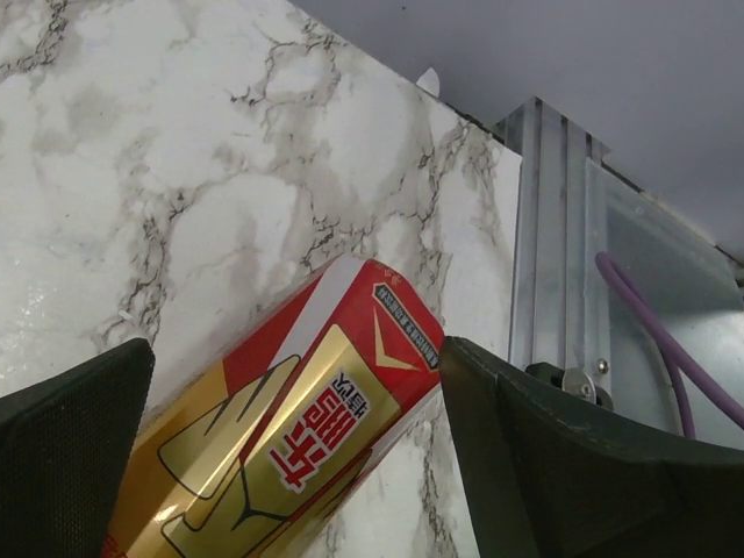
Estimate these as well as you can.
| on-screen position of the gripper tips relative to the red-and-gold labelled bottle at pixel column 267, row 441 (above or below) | above |
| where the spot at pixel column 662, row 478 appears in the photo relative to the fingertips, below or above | below |
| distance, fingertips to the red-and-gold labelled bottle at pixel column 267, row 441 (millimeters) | 27 |
